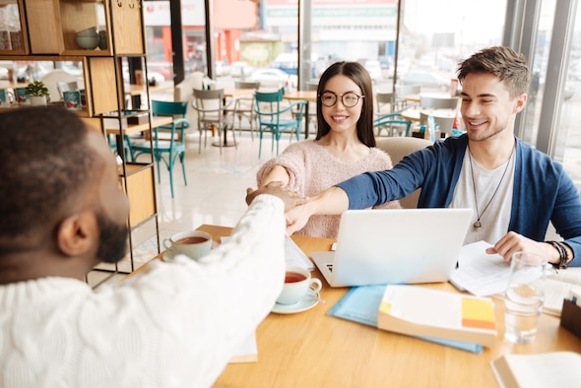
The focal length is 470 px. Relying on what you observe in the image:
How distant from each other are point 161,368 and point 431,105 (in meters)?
4.88

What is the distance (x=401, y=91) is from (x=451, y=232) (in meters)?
6.15

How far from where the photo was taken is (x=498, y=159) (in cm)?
178

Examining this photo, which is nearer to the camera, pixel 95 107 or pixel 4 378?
pixel 4 378

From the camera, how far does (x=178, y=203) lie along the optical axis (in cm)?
460

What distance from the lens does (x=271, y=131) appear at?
22.4 feet

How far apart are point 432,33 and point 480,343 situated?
684 centimetres

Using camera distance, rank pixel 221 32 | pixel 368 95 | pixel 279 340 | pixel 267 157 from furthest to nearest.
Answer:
pixel 221 32 → pixel 267 157 → pixel 368 95 → pixel 279 340

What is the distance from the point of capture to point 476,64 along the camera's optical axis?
66.6 inches

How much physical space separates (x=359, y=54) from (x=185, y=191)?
4104mm

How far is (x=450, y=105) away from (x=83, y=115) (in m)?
3.72

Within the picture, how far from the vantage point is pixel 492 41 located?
649 cm

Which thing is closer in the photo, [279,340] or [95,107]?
[279,340]

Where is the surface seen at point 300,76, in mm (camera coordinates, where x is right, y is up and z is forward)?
(171, 1931, 7768)

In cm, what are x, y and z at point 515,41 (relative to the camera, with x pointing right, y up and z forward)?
(275, 186, 575)

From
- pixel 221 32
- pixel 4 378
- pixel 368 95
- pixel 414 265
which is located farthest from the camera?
pixel 221 32

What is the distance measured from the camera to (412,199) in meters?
2.13

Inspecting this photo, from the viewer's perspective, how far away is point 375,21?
24.2 ft

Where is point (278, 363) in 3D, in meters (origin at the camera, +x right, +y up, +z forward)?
(-0.02, -0.34, 0.95)

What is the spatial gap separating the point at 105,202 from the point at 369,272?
74cm

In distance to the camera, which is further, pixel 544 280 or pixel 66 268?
pixel 544 280

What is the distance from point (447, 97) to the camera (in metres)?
5.95

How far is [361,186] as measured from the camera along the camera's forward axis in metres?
1.73
